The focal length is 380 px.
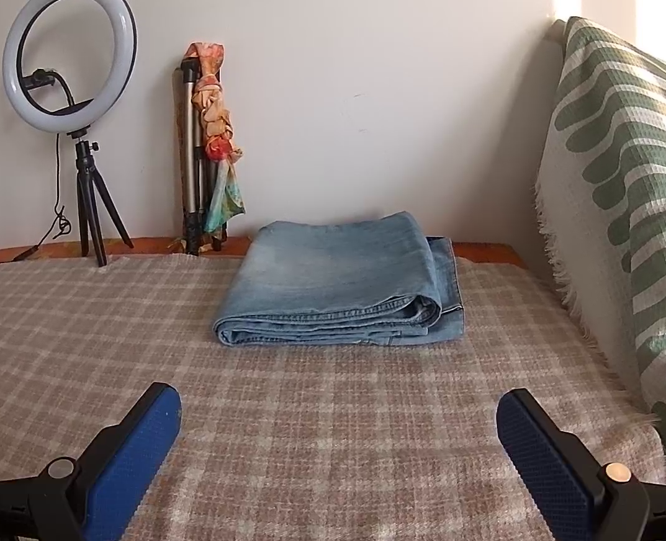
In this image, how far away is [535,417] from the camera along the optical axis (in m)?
0.085

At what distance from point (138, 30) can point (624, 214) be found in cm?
77.1

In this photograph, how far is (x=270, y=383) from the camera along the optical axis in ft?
1.163

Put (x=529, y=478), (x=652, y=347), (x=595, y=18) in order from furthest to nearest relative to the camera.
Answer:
(x=595, y=18) > (x=652, y=347) > (x=529, y=478)

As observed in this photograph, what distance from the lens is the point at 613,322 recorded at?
0.357m

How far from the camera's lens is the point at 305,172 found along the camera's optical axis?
0.608m

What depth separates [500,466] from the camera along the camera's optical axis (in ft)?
0.864

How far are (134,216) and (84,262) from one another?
0.130m

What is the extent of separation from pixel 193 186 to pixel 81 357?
29.9 cm

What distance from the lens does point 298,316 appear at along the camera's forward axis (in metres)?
0.392

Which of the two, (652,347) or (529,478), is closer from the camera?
(529,478)

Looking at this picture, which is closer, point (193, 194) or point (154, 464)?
point (154, 464)

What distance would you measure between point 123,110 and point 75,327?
386 millimetres

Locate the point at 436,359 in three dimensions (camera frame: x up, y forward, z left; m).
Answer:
(-0.092, 0.382, -0.107)

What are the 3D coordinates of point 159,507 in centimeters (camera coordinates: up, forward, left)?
(-18.1, 23.3, 13.4)

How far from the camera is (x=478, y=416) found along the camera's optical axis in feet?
1.026

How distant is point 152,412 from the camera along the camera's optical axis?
0.091 m

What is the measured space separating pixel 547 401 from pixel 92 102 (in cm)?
71.6

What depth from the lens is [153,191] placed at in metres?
0.620

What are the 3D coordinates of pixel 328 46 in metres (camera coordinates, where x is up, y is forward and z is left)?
(0.350, 0.527, 0.007)

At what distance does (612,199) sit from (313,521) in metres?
0.472

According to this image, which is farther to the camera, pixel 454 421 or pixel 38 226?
pixel 38 226

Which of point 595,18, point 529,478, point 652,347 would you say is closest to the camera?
point 529,478
